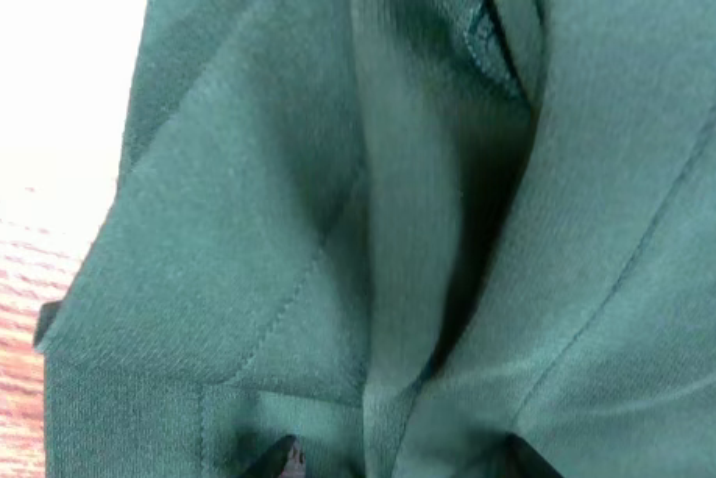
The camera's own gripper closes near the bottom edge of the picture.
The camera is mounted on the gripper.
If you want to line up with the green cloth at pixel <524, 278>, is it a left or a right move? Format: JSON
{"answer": "right"}
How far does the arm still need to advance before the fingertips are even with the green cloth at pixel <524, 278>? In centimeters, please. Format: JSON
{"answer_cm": 1.0}
